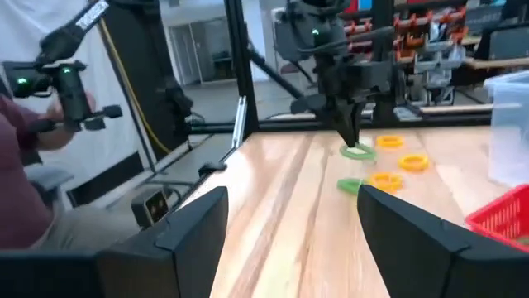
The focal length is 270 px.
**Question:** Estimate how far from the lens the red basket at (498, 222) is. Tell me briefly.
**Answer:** I'd say 28.2 cm.

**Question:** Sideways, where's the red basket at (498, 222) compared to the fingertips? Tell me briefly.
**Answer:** That's 23.8 cm right.

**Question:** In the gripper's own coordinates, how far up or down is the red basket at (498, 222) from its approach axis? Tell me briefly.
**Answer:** 11.4 cm down in the tool frame.

